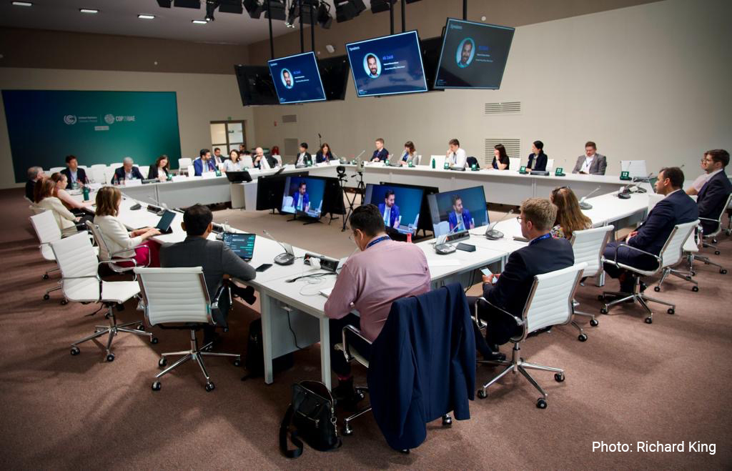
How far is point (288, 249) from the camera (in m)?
3.869
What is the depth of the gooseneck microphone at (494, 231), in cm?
457.0
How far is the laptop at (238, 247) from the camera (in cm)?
405.5
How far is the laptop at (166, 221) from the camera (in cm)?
486.3
